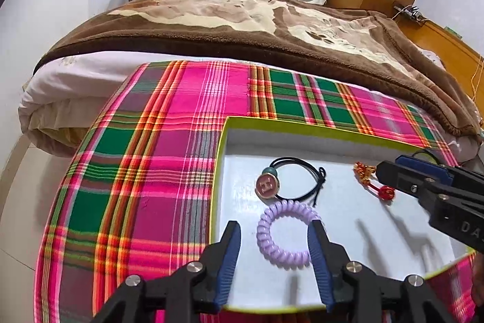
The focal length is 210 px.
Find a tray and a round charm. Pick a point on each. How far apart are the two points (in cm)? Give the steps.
Tray: at (392, 238), depth ~ 17.7 cm
Round charm: at (267, 185), depth ~ 17.0 cm
Gap across the image ~ 13.2 cm
Depth gap = 17.7 - 17.0 = 0.7 cm
Straight-line distance = sqrt(gap across the image**2 + depth gap**2) = sqrt(13.2**2 + 0.7**2) = 13.2 cm
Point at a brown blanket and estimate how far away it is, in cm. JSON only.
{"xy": [361, 47], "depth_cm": 84.1}
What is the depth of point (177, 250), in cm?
13.3
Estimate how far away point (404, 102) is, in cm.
47.4
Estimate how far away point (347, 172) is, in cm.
21.3
